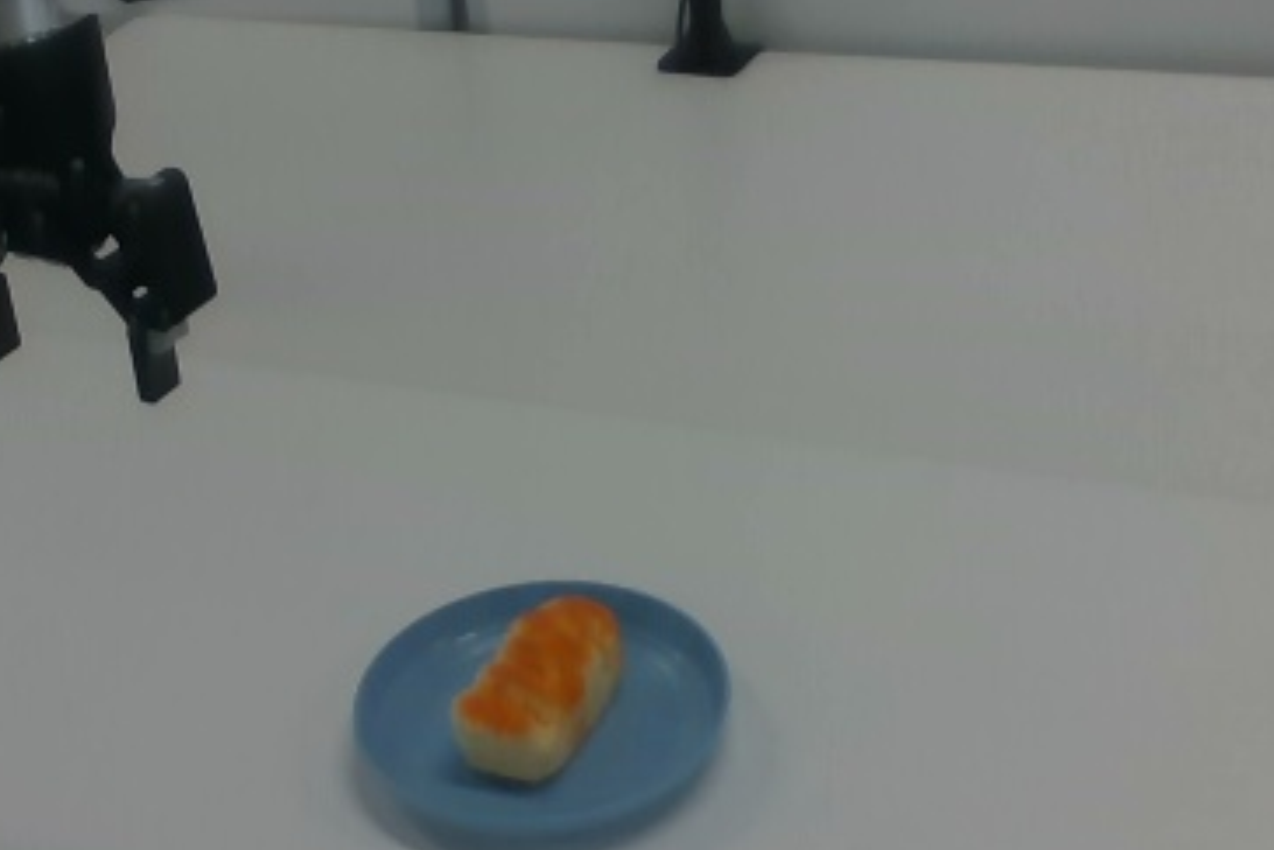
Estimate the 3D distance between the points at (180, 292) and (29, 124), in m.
0.09
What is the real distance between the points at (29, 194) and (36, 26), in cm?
8.7
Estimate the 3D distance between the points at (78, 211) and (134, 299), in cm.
4.3
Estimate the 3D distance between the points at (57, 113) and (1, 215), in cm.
6.6
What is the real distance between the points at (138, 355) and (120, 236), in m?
0.05
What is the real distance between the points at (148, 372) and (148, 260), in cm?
6.0
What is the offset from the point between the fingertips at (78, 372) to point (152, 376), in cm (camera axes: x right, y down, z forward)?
3.7, 0.4, -3.6
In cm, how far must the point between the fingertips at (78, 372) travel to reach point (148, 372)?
5.2
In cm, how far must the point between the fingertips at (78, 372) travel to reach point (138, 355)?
5.4
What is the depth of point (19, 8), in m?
0.81
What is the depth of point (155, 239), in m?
0.86
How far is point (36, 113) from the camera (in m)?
0.84
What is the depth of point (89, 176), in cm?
86.5
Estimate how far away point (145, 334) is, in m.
0.90
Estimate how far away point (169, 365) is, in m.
0.91
